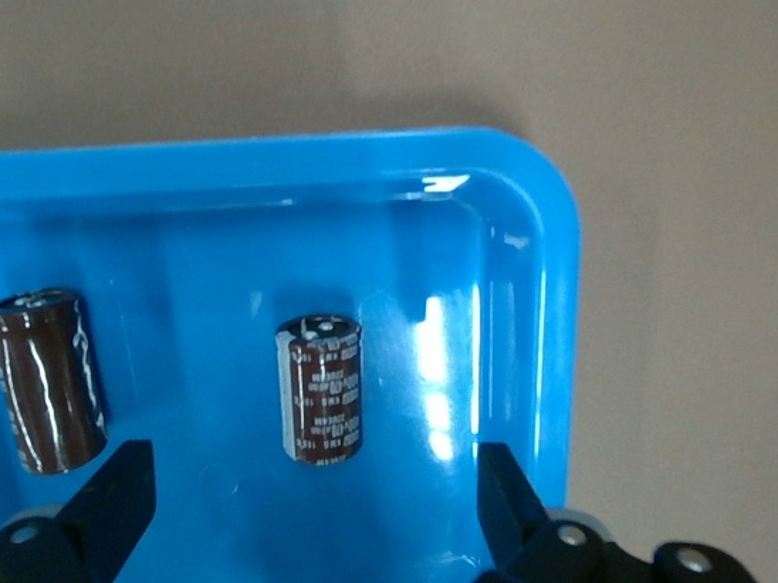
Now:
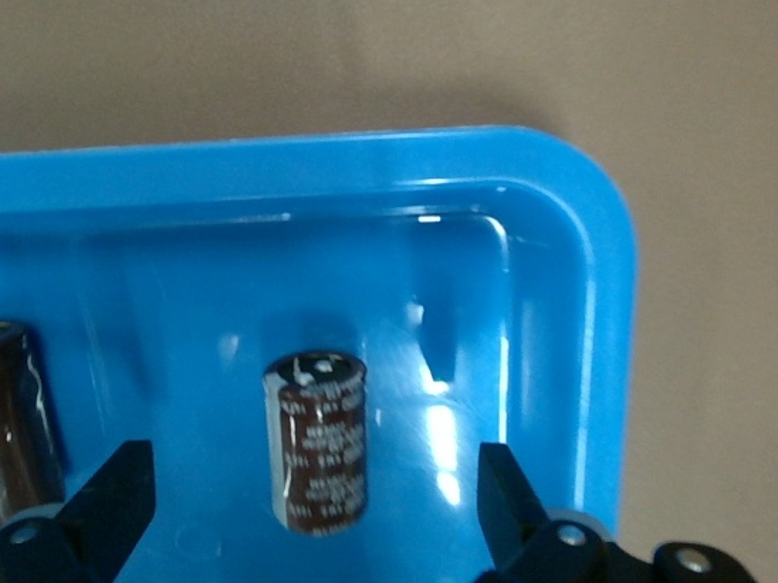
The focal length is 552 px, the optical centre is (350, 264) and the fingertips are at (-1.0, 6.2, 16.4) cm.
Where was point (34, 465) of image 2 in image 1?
[83, 411]
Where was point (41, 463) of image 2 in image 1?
[89, 409]
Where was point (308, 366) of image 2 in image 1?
[313, 326]
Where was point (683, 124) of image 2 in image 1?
[626, 125]
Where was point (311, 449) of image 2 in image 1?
[315, 391]
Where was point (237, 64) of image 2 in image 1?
[255, 74]
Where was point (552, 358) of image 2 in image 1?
[514, 320]
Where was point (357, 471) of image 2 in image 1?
[353, 412]
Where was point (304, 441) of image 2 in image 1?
[310, 385]
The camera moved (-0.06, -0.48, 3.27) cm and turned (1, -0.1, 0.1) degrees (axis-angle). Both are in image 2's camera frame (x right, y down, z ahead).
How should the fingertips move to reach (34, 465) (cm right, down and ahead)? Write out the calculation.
In image 1: (83, 411)
Lens distortion: small
Corrected for the turn = (83, 411) rotated by (-1, 0.1, -0.1) degrees = (83, 422)
Disparity in x = 83 - 34 = 49 px
Pixels from centre = 83 - 350 = -267 px
Depth = (focal length * move right - pixels from centre * move ahead) / disparity = (552 * (-0.06) - (-267) * 3.27) / 49 = (-33.12 - (-873.09)) / 49 = 839.97 / 49 = 17.1 cm
Right of the camera = (x - centre x) * depth / focal length = (34 - 350) * 17.1 / 552 = -9.8 cm
Down from the camera = (y - centre y) * depth / focal length = (465 - 264) * 17.1 / 552 = 6.2 cm
From the fingertips = (right, down, depth) - fingertips = (-9.8, 6.2, 17.1) - (-1.0, 6.2, 16.4) = (-8.8, 0.0, 0.7) cm
Is that point where the fingertips would close? no
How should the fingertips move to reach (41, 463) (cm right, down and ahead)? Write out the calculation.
In image 1: (89, 409)
Lens distortion: small
Corrected for the turn = (89, 409) rotated by (-1, 0.1, -0.1) degrees = (89, 420)
Disparity in x = 89 - 41 = 48 px
Pixels from centre = 89 - 350 = -261 px
Depth = (focal length * move right - pixels from centre * move ahead) / disparity = (552 * (-0.06) - (-261) * 3.27) / 48 = (-33.12 - (-853.47)) / 48 = 820.35 / 48 = 17.1 cm
Right of the camera = (x - centre x) * depth / focal length = (41 - 350) * 17.1 / 552 = -9.6 cm
Down from the camera = (y - centre y) * depth / focal length = (463 - 264) * 17.1 / 552 = 6.2 cm
From the fingertips = (right, down, depth) - fingertips = (-9.6, 6.2, 17.1) - (-1.0, 6.2, 16.4) = (-8.6, 0.0, 0.7) cm
Is that point where the fingertips would close? no
